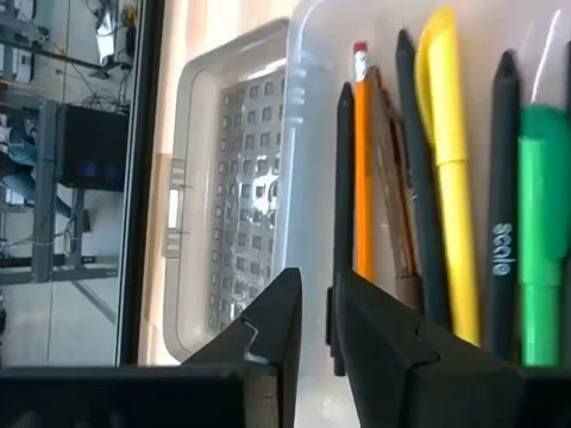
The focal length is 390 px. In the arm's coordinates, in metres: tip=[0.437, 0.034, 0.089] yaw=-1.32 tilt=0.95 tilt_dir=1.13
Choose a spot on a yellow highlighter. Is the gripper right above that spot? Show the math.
Yellow highlighter: at (445, 155)
Going straight down, the gripper lands at: (431, 286)
Error right in the picture ≈ 0.014 m
Error up in the picture ≈ 0.050 m
Picture right, in the arm's axes = (cos(yaw), sin(yaw)) = (cos(-1.32), sin(-1.32)) = (0.248, -0.969)
Picture up, in the arm's axes = (-sin(yaw), cos(yaw)) = (0.969, 0.248)
Move = error right × picture right + error up × picture up = 0.014 × (0.248, -0.969) + 0.050 × (0.969, 0.248) = (0.052, -0.001) m
Target = tip + move = (0.437, 0.034) + (0.052, -0.001) = (0.489, 0.033) m
Length of the move = √(0.052² + (-0.001)²) = 0.052 m
Lined up (within 0.02 m)? 0.052 ≥ 0.02, so no
